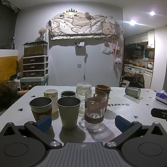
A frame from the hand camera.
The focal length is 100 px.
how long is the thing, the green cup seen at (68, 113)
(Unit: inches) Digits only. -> 5
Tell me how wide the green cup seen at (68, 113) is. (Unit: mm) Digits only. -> 66
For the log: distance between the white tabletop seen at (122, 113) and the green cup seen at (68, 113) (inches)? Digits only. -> 11
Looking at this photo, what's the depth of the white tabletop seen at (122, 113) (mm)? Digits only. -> 448
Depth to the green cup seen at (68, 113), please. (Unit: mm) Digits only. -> 298
